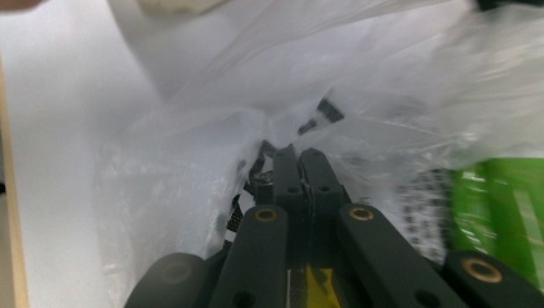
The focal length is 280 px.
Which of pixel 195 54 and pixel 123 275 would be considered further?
pixel 195 54

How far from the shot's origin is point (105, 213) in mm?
117

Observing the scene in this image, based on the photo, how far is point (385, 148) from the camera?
0.363 ft

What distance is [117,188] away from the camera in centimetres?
12.2

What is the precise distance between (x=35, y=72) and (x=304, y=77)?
0.171 m

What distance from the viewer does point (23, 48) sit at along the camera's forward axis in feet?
0.612

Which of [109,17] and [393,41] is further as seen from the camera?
[109,17]

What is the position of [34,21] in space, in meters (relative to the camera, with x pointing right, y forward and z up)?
(-0.168, 0.196, 0.094)

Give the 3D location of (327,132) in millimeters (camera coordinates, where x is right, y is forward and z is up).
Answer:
(25, 122, 9)

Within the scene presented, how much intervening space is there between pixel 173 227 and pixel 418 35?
145 millimetres

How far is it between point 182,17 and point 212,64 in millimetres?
49

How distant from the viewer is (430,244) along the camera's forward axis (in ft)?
0.286

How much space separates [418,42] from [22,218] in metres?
0.214

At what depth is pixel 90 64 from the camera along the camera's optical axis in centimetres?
17.0

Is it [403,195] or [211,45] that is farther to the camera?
[211,45]

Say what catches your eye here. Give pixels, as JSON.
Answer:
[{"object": "green packet", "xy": [493, 212]}]

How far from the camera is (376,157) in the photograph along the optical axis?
109 mm

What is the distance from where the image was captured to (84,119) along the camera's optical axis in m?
0.155
